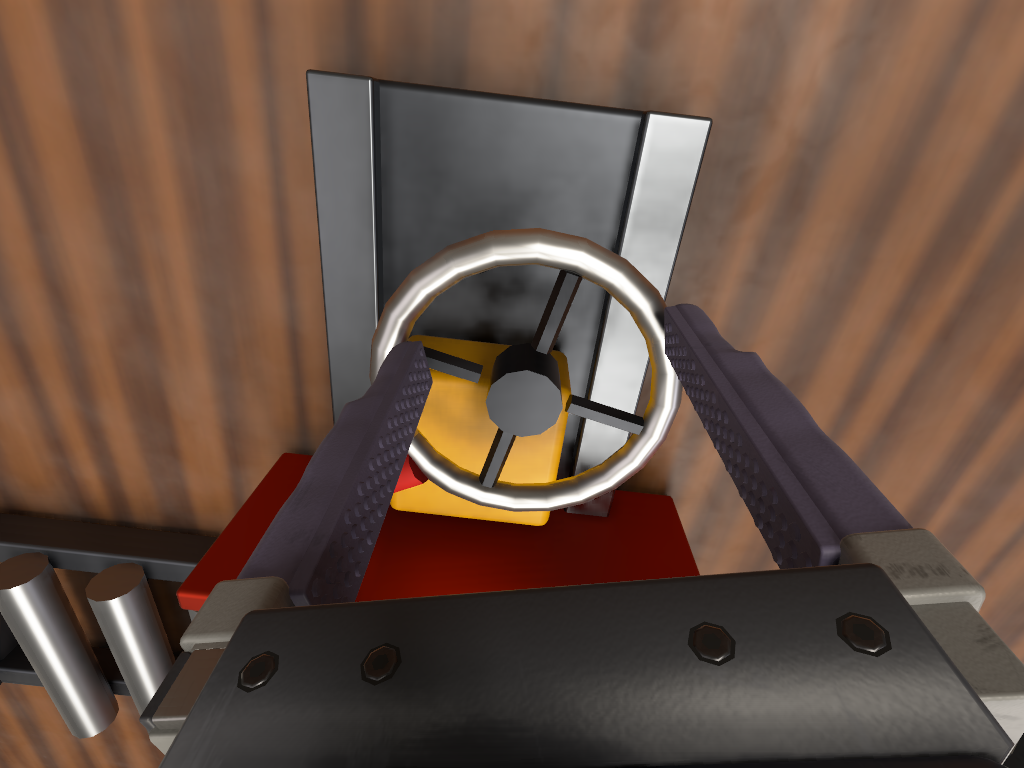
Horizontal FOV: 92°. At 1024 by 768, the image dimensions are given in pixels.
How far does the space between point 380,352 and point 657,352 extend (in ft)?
0.325

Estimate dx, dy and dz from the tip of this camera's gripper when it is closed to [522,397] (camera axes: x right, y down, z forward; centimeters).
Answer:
(-0.7, 1.8, 0.9)

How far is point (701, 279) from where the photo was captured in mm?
283

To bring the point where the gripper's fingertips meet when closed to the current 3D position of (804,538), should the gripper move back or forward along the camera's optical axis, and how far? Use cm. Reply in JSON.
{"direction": "back", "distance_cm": 9.0}

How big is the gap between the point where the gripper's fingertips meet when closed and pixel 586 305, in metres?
0.110

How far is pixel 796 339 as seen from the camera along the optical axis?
29.8 centimetres

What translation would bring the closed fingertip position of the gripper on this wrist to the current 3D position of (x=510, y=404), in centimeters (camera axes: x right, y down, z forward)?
(-1.1, 2.0, 1.0)

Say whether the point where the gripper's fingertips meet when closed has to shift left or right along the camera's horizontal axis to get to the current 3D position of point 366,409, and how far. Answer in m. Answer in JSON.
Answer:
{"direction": "left", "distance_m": 0.049}

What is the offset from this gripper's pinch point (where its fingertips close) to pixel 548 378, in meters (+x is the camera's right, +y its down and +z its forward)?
(0.002, 0.011, 0.005)

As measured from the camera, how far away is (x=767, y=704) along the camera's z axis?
0.153 feet

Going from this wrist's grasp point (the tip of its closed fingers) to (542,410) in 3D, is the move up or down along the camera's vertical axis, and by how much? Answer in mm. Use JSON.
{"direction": "down", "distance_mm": 23}

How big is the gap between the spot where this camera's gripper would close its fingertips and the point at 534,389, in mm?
17

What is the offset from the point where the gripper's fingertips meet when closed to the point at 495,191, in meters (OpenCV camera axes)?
(-0.019, -0.083, 0.076)

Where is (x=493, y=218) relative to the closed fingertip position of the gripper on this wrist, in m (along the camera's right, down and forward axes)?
(-0.020, -0.071, 0.082)

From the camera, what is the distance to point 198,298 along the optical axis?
303 millimetres

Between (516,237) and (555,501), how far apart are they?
110 millimetres

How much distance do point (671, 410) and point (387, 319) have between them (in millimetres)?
109

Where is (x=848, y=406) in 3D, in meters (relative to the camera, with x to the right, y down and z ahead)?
(0.218, 0.015, 0.318)

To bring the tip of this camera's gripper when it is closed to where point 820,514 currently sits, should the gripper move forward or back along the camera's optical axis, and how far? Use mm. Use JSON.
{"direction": "back", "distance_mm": 90}

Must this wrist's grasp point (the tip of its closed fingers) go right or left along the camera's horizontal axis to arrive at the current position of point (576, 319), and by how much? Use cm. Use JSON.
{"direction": "right", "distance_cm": 2.5}
